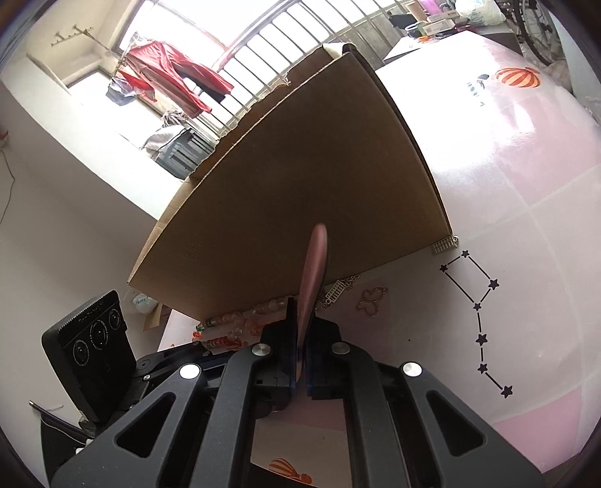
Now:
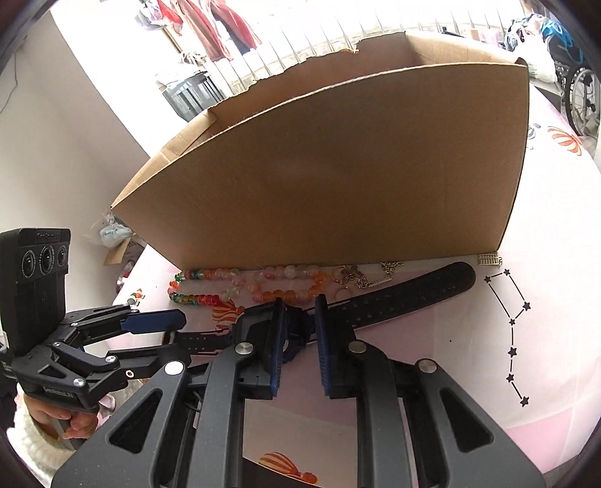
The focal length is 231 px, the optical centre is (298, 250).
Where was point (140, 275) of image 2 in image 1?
[171, 333]
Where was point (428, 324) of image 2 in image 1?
[387, 327]
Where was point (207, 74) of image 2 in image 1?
[192, 131]
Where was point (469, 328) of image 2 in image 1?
[428, 323]
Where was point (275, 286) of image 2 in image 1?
[265, 319]
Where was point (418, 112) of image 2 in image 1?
[274, 161]
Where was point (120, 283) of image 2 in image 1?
[163, 344]
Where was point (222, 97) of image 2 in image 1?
[213, 149]
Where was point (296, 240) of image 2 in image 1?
[263, 280]
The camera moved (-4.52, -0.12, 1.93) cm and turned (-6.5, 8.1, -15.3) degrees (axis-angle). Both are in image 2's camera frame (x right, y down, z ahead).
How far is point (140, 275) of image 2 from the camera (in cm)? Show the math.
Match in image 1: (171, 333)
Lens distortion: too large to triangulate
Depth ≈ 27.1 cm
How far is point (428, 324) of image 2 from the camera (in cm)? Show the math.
Match in image 1: (387, 327)
Lens distortion: too large to triangulate
Depth ≈ 9.8 cm
